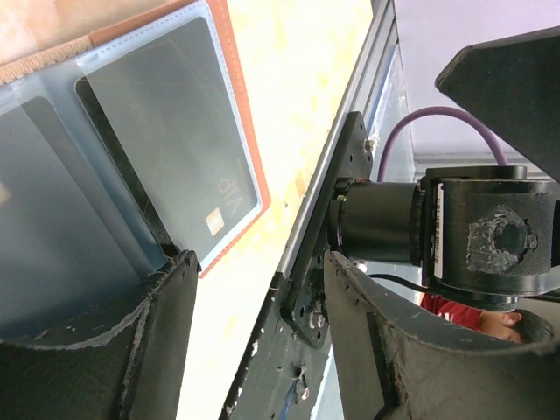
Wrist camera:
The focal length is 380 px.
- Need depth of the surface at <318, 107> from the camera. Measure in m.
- About 0.286 m.
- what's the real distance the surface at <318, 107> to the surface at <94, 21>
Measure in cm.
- Looks like 19.1 cm.
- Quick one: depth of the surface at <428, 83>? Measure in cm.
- That's 53.4 cm.
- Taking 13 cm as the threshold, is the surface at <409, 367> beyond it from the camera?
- No.
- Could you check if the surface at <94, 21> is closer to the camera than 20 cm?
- Yes.
